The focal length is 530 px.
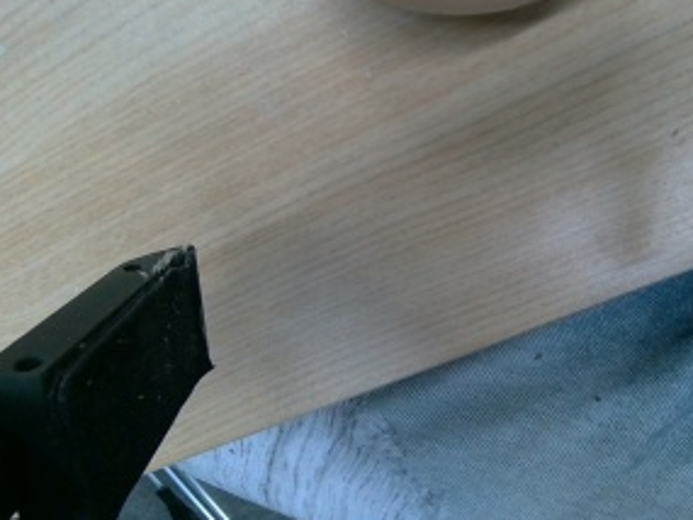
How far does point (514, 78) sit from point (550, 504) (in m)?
0.158

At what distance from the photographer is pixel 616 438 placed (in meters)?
0.175

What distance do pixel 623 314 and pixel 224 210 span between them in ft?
0.436

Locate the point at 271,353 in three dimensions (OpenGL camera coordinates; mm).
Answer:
(-17, -22, -126)

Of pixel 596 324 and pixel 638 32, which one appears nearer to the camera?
pixel 638 32

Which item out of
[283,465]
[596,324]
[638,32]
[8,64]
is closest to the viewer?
[638,32]

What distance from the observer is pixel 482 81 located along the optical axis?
0.095 meters

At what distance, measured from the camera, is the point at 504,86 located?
95mm

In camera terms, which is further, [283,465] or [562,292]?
[283,465]

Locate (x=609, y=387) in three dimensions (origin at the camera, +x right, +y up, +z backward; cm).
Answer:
(9.0, -4.4, -17.2)

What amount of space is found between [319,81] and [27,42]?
0.055 meters

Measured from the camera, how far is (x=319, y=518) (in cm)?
20.1

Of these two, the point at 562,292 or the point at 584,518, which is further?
the point at 584,518

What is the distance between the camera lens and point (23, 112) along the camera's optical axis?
0.365 ft

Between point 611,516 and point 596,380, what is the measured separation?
55 mm

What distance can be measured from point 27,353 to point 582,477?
0.591 ft

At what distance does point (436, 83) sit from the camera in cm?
9.6

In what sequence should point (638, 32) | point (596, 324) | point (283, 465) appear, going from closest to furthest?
point (638, 32) < point (596, 324) < point (283, 465)

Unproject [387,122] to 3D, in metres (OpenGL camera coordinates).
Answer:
(0.008, 0.026, -0.101)

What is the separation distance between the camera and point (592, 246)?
4.09 inches

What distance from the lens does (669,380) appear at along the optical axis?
6.66 inches

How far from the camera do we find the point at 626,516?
0.598ft

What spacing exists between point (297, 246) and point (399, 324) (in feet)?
0.093
